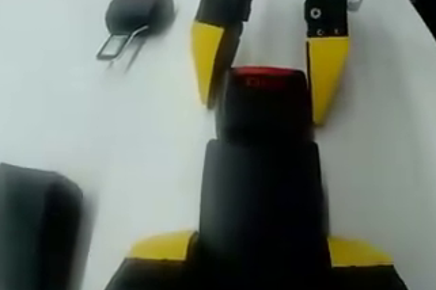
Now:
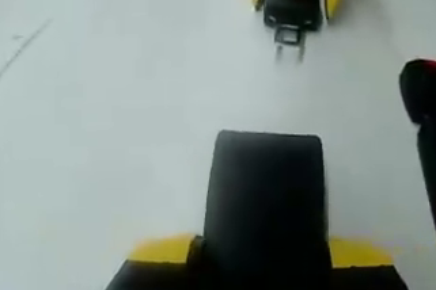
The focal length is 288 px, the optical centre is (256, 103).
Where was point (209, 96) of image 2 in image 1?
[37, 106]
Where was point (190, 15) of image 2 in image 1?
[60, 22]
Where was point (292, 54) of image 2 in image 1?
[122, 55]
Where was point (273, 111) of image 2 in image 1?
[77, 120]
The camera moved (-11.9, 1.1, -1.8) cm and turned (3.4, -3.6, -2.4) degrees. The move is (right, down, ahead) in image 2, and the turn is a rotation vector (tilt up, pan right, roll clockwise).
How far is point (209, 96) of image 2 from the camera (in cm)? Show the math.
In image 1: (37, 106)
Lens distortion: too large to triangulate
Estimated depth ~ 19.7 cm
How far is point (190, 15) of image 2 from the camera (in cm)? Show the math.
In image 1: (60, 22)
Lens distortion: too large to triangulate
Estimated depth ~ 27.7 cm
